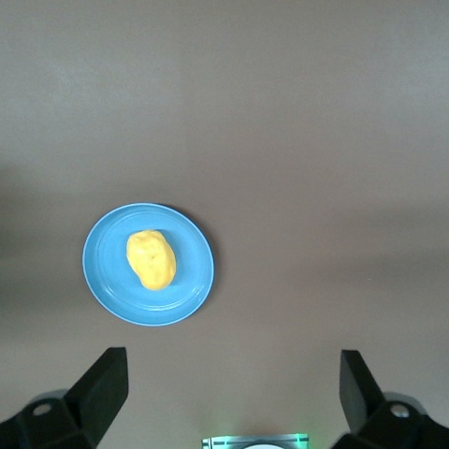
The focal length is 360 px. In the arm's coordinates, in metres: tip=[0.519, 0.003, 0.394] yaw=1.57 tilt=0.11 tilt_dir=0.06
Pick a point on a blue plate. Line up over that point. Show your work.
Blue plate: at (189, 281)
Going straight down, the gripper lands at: (249, 207)
Offset right in the image ≈ -0.097 m
Offset up in the image ≈ -0.114 m
Image right, in the arm's axes = (cos(yaw), sin(yaw)) = (cos(1.57), sin(1.57)) = (0.001, 1.000)
Image up, in the arm's axes = (-sin(yaw), cos(yaw)) = (-1.000, 0.001)
Move = offset right * image right + offset up * image up = -0.097 * (0.001, 1.000) + (-0.114) * (-1.000, 0.001) = (0.114, -0.097) m
New position = tip + move = (0.519, 0.003) + (0.114, -0.097) = (0.633, -0.094) m
Distance to move = sqrt(0.114^2 + (-0.097)^2) = 0.150 m
Lined up to begin with (within 0.02 m)? 0.150 >= 0.02, so no
